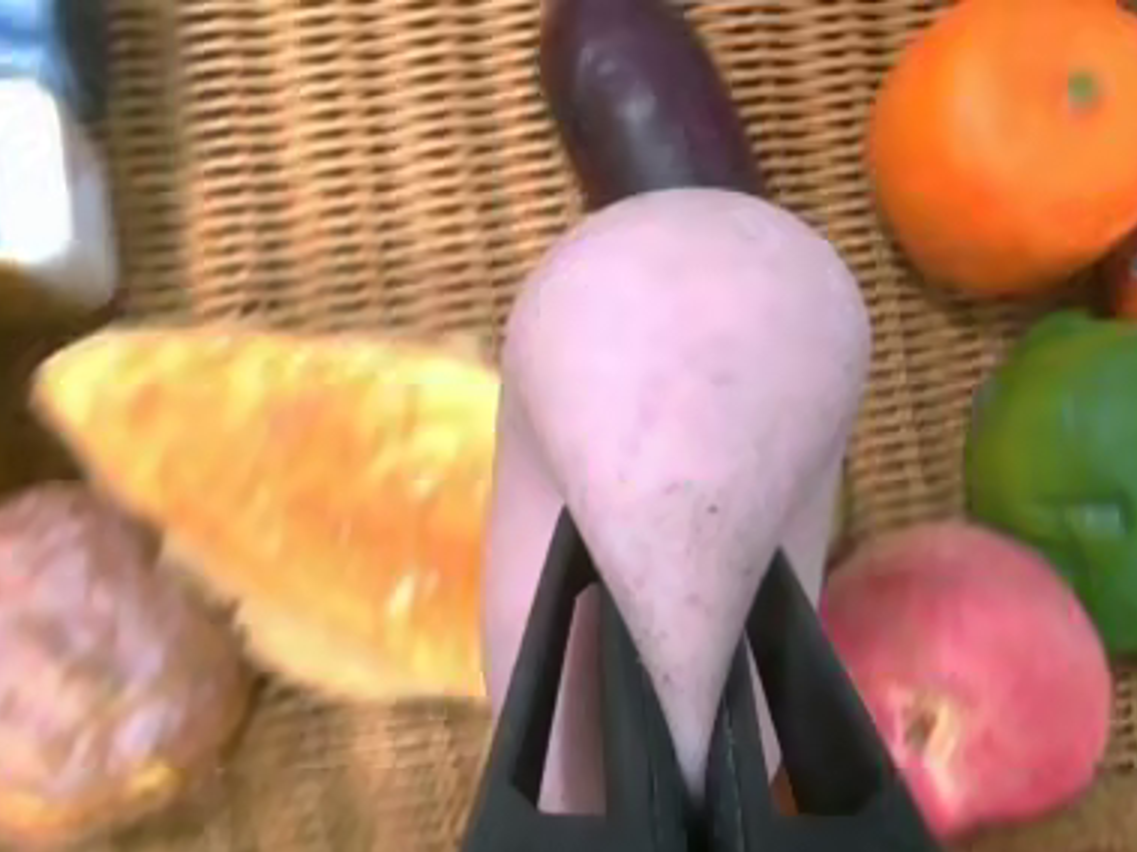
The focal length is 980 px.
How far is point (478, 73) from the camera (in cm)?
26.2
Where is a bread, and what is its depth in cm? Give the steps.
Location: (292, 448)
Edges: (252, 656), (268, 335)
Span in pixels = √((268 - 252)² + (656 - 335)²) = 321 px
True span ≈ 6.8 cm
Depth = focal length · true span / span in pixels = 980 · 6.8 / 321 = 20.8 cm
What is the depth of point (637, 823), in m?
0.08
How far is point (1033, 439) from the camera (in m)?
0.23
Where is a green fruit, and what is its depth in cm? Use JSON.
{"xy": [1117, 451], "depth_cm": 21.8}
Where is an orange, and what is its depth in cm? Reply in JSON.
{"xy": [1024, 115], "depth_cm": 22.5}
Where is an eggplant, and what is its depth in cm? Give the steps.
Location: (643, 115)
Edges: (546, 107), (726, 91)
Span in pixels = √((726 - 546)² + (107 - 91)²) = 181 px
True span ≈ 4.3 cm
Depth = focal length · true span / span in pixels = 980 · 4.3 / 181 = 23.3 cm
